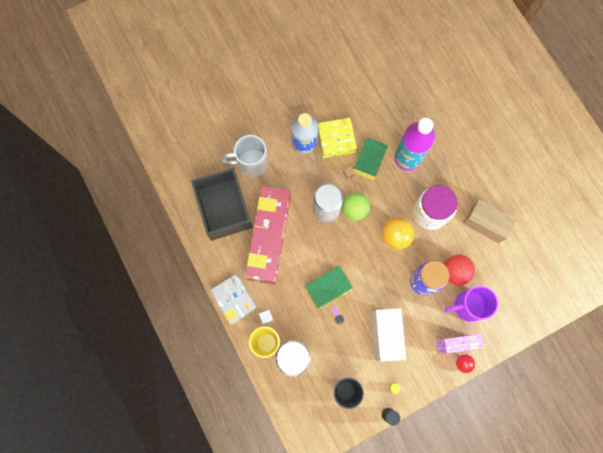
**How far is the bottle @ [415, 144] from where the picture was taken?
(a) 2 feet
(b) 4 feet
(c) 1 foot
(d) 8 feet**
(b)

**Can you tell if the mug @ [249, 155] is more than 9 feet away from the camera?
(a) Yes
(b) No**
(b)

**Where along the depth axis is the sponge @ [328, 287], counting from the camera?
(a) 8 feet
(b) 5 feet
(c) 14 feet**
(b)

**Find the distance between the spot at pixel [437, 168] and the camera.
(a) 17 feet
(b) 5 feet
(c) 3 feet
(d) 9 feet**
(b)

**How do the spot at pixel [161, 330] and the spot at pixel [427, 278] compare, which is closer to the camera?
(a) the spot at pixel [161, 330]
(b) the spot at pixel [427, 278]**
(b)

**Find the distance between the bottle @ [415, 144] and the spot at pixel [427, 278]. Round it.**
1 foot

